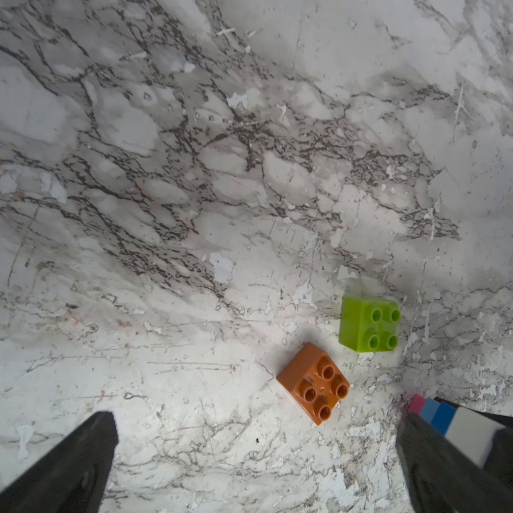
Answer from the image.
Operator: Determine whether the gripper is lined up with the lime green brick at 370,325 to a tolerance of 4cm. Answer yes or no.
Robot: No
Operator: What forward advance puts the fingertips level with the lime green brick at 370,325, in cm?
Robot: Approximately 9cm
